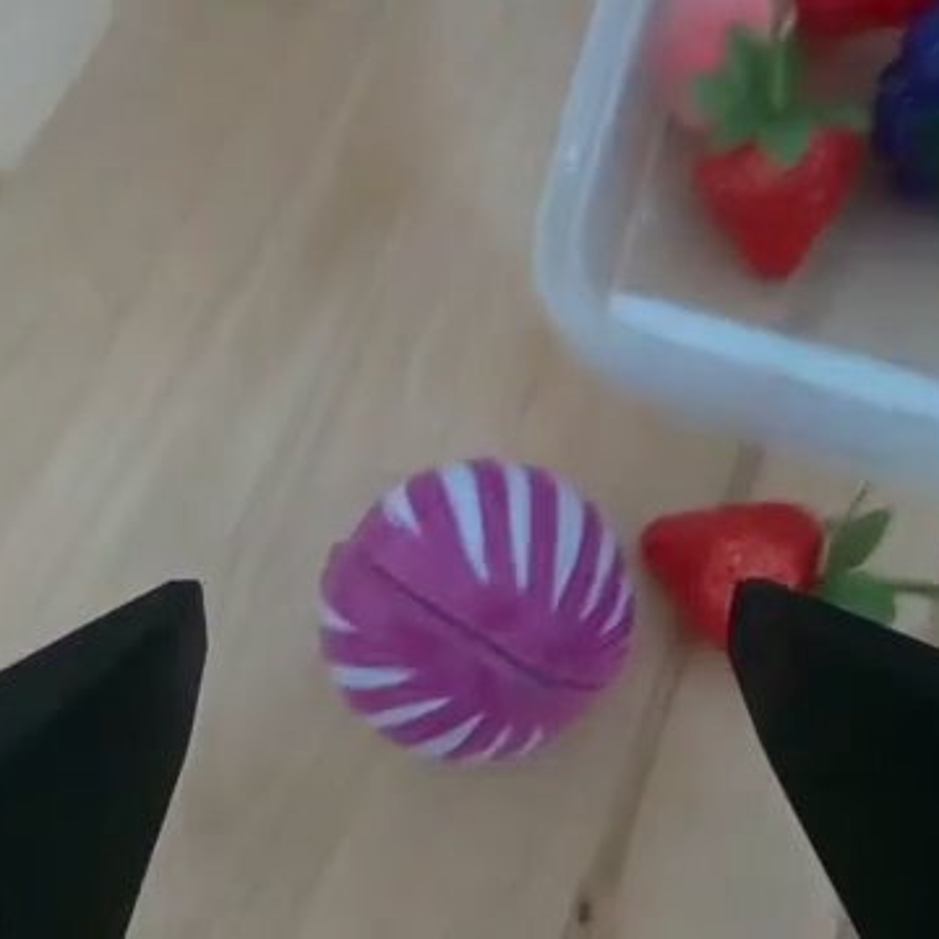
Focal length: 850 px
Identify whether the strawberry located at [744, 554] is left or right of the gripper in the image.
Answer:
right
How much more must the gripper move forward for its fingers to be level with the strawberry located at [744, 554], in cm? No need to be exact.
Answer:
approximately 5 cm
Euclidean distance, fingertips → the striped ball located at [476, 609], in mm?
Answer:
approximately 27 mm
